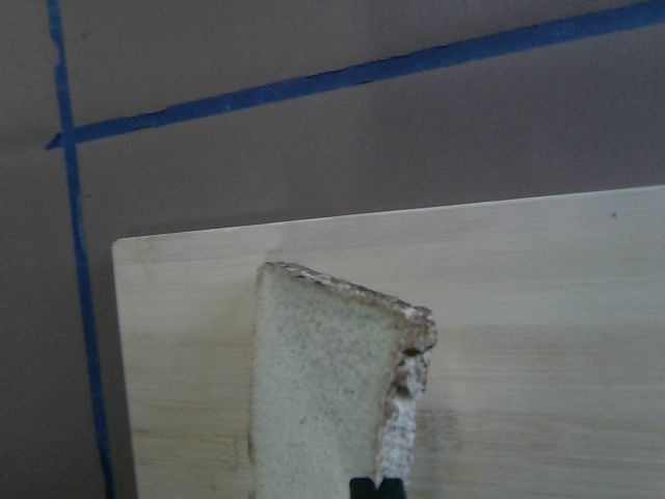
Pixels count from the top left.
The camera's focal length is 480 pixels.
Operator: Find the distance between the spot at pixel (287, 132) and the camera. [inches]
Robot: 10.1 in
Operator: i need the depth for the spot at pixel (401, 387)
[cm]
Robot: 15.0 cm
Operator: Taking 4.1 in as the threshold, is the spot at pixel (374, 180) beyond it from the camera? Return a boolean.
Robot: True
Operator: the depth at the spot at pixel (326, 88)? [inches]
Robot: 9.8 in
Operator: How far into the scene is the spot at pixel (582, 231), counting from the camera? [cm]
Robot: 20.2 cm
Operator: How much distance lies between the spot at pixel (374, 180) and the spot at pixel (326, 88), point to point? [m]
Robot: 0.054 m
